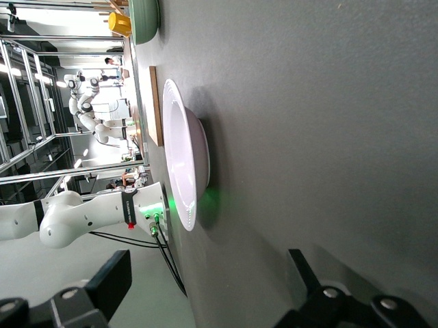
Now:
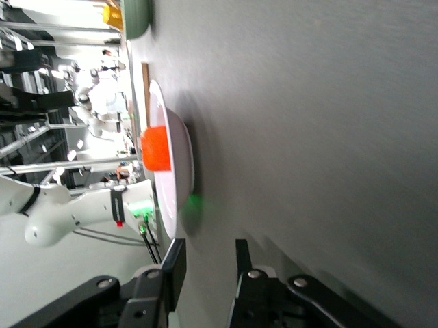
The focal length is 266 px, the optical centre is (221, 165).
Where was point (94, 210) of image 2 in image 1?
[106, 210]
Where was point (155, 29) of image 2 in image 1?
[163, 32]
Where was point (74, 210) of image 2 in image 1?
[86, 210]
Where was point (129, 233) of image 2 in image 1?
[140, 235]
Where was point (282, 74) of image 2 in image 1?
[305, 57]
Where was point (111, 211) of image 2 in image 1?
[122, 212]
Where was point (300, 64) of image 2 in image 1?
[323, 46]
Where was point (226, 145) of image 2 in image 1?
[246, 134]
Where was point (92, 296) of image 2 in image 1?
on the gripper
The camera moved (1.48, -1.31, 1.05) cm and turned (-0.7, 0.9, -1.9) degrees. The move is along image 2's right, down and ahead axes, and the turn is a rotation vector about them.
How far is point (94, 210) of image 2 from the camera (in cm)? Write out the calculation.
In image 1: (106, 210)
Lens distortion: small
With the camera's turn undone = (106, 210) rotated by (0.7, -0.9, 1.9) degrees = (100, 203)
Parallax in y = 203 - 210 = -7 px, too small to triangulate
Depth by eye ≈ 86.7 cm
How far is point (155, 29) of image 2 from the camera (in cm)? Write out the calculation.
In image 1: (163, 32)
Lens distortion: small
With the camera's turn undone = (163, 32) rotated by (0.7, -0.9, 1.9) degrees = (163, 26)
Parallax in x = 163 - 155 = 8 px, too small to triangulate
Depth by eye ≈ 52.5 cm
